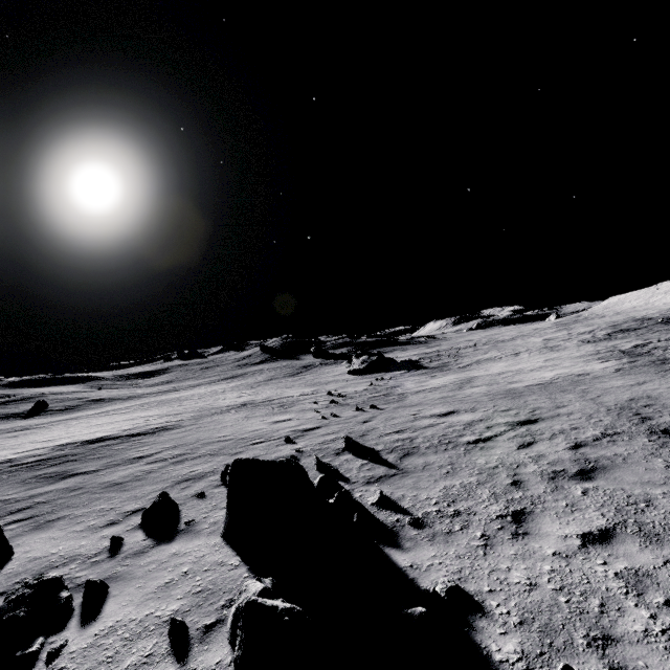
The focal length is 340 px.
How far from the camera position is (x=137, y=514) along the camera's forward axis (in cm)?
782

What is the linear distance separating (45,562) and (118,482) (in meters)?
4.65

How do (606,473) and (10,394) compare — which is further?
(10,394)

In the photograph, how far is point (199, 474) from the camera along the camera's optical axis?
1016 centimetres

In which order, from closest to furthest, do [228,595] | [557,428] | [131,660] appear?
[131,660]
[228,595]
[557,428]

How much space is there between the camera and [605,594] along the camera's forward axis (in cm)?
376

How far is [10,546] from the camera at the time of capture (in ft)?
21.8

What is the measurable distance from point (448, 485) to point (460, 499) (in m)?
0.71

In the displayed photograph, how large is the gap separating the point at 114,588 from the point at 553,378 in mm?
18973

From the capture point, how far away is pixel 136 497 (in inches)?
352

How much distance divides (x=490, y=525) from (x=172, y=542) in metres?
5.68

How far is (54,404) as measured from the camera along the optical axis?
151 feet

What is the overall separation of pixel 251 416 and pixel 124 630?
600 inches

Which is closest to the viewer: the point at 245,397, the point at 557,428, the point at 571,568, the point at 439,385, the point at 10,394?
the point at 571,568

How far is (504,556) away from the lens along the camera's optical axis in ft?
15.1

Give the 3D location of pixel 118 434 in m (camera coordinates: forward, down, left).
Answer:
(19.09, 5.70, 12.32)

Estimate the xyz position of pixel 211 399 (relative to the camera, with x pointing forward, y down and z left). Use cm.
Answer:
(3122, 600, 1146)

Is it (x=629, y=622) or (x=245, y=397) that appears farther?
(x=245, y=397)

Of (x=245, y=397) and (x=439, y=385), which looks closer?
(x=439, y=385)

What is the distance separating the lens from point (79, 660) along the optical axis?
12.5ft

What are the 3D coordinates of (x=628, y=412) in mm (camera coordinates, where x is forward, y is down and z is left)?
(10102, 2352, -8855)

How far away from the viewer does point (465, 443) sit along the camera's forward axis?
31.4ft

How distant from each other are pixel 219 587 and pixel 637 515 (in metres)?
6.33
